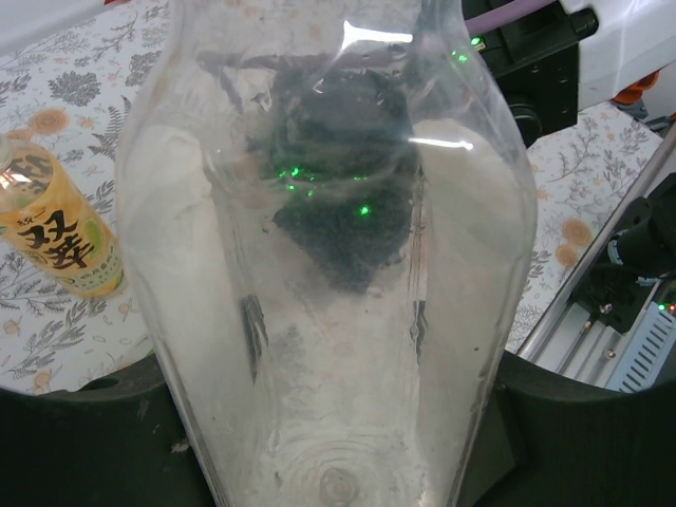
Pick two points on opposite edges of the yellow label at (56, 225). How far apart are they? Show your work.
True size: about 5.8 cm
Edge pixels: (21, 253), (87, 202)
Apparent size = sqrt((87 - 21)^2 + (253 - 202)^2) = 83 px
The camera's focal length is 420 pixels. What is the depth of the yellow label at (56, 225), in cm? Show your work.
Distance = focal length * true size / apparent size = 420 * 5.8 / 83 = 29.3 cm
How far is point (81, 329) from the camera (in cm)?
39.5
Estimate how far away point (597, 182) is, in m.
0.560
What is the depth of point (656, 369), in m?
0.451
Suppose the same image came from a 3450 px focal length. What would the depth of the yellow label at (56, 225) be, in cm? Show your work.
Distance = focal length * true size / apparent size = 3450 * 5.8 / 83 = 241.1 cm
